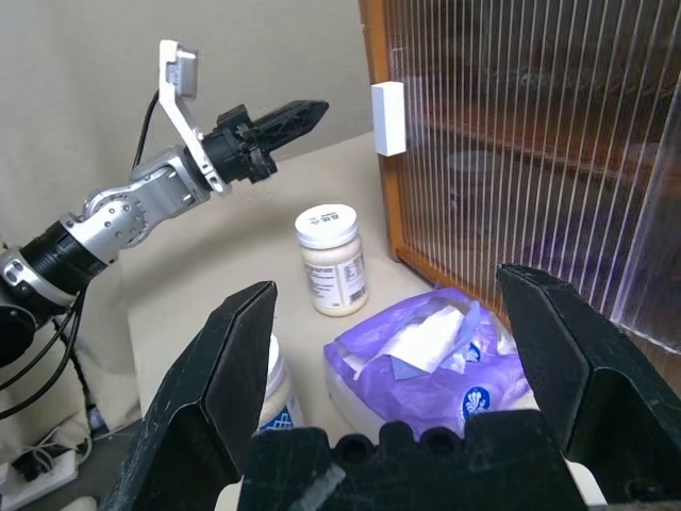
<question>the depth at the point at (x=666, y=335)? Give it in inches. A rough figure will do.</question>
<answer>7 inches.</answer>
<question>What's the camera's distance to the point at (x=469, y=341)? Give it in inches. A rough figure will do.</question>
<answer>9 inches.</answer>
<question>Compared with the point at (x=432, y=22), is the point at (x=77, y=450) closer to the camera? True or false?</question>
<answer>False.</answer>
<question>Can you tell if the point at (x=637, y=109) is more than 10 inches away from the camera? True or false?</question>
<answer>False.</answer>
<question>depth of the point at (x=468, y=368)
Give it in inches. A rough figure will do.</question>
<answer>9 inches.</answer>
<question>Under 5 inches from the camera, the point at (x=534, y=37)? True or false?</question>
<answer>False.</answer>
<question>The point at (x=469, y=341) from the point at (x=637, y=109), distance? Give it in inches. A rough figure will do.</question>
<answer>5 inches.</answer>
